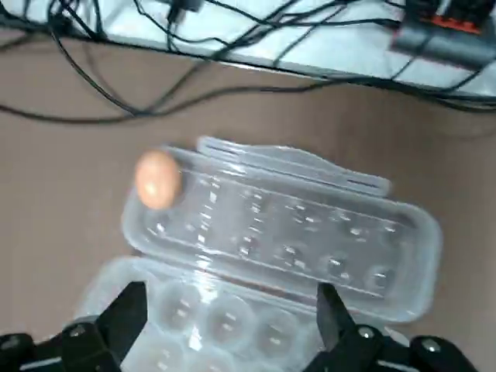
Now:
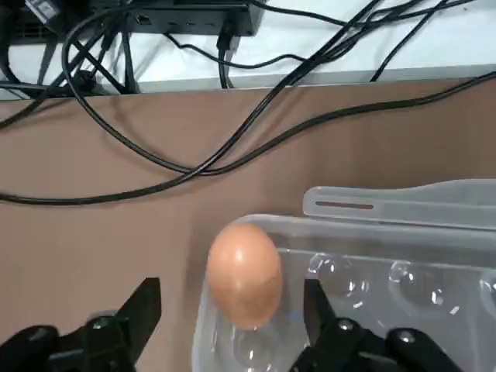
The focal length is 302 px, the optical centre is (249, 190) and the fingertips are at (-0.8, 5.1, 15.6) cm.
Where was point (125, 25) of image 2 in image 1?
out of view
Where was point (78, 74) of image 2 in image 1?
[57, 17]
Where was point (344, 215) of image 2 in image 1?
[220, 156]
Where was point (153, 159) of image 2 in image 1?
[111, 99]
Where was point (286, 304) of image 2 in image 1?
[181, 200]
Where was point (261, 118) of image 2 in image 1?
[190, 81]
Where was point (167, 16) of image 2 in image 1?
out of view
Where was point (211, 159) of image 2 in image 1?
[152, 105]
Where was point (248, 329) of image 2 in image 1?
[157, 211]
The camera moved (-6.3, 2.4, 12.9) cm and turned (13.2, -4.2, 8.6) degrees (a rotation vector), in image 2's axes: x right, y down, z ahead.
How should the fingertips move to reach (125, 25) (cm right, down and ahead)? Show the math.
Same point in image 1: out of view, so can't triangulate
Estimated depth ≈ 28.0 cm
Right of the camera ≈ -11.6 cm
Down from the camera ≈ -15.5 cm
From the fingertips = (right, down, depth) − fingertips = (-11.6, -15.5, 28.0) − (-0.8, 5.1, 15.6) = (-10.8, -20.6, 12.4) cm
Would the fingertips close on that exact spot? no
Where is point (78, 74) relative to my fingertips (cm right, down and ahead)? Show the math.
Same point in image 1: (57, 17)
Lens distortion: small
With the camera's turn undone = (57, 17) rotated by (-13.2, 4.2, -8.6) degrees = (85, 129)
Shift in y = 129 − 74 = 55 px
Pixels from centre = 129 − 190 = -61 px
Depth = (focal length × move down − pixels from centre × move ahead) / shift = (302 × 2.4 − (-61) × 12.9) / 55 = (724.8 − (-786.9)) / 55 = 1511.7 / 55 = 27.5 cm
Right of the camera ≈ -15.7 cm
Down from the camera ≈ -10.7 cm
From the fingertips = (right, down, depth) − fingertips = (-15.7, -10.7, 27.5) − (-0.8, 5.1, 15.6) = (-14.9, -15.8, 11.9) cm
Would the fingertips close on that exact spot? no
